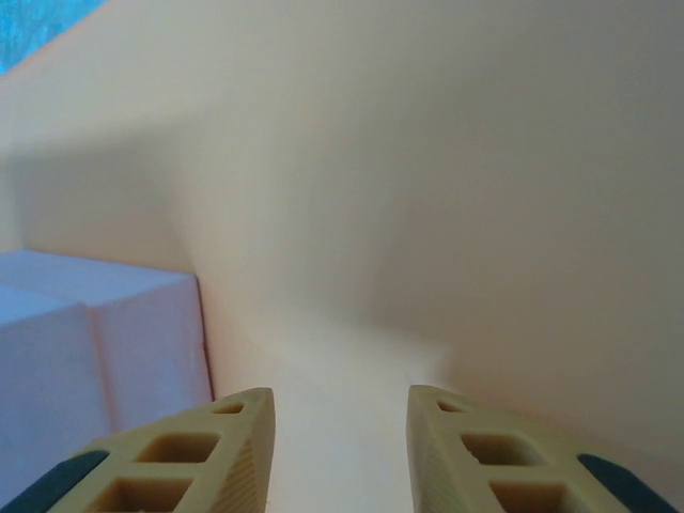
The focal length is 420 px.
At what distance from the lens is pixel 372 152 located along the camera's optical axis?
0.099 meters

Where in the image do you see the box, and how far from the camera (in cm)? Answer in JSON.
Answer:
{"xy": [96, 353], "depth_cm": 11.7}

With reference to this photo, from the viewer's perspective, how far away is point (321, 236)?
112 millimetres

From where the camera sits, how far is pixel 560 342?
0.084 m

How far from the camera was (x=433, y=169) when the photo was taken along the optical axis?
3.60 inches

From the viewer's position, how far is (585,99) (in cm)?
7.4

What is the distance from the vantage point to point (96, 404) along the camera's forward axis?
118mm

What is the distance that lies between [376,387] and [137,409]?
0.075 m

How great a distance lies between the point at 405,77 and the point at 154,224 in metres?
0.106

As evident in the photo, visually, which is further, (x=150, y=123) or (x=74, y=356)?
(x=150, y=123)

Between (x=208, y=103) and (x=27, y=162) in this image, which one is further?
(x=27, y=162)

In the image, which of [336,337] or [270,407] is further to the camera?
[336,337]

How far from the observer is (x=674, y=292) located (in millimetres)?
72

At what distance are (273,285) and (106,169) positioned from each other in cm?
9.1

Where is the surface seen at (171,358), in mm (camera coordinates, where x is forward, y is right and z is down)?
(137, -55, 34)

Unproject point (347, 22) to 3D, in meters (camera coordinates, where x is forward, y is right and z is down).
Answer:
(0.095, 0.002, -0.053)

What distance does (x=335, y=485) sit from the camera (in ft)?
0.424

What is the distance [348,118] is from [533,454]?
0.256ft
